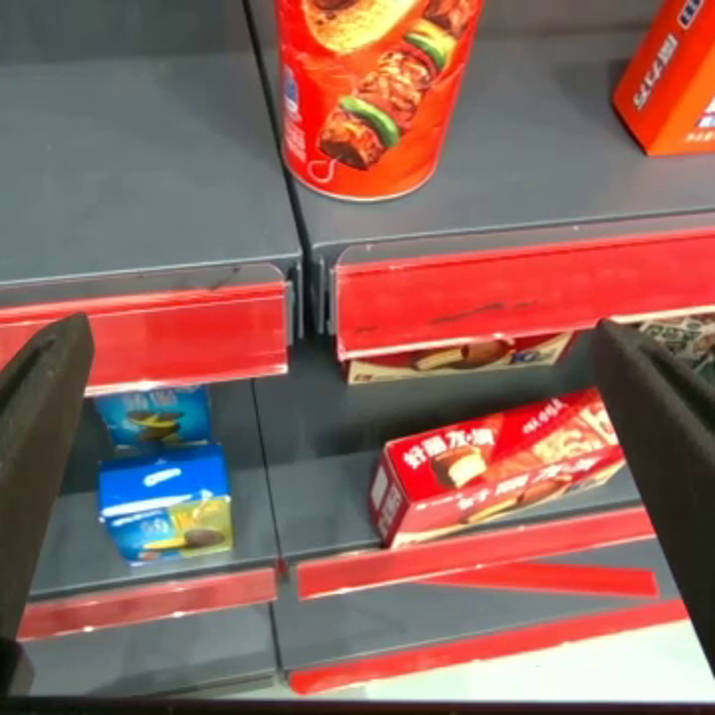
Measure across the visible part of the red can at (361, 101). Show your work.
True size ≈ 6.4 cm
Edges: (281, 101), (455, 101)
Size in the image = 455 - 281 = 174 px
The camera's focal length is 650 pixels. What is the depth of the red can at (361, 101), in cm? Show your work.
Depth = focal length × true size / size in the image = 650 × 6.4 / 174 = 23.9 cm
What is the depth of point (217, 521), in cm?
53.5
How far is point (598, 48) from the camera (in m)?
0.33
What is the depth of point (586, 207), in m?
0.27
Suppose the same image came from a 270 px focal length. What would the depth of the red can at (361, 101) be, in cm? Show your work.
Depth = focal length × true size / size in the image = 270 × 6.4 / 174 = 9.9 cm
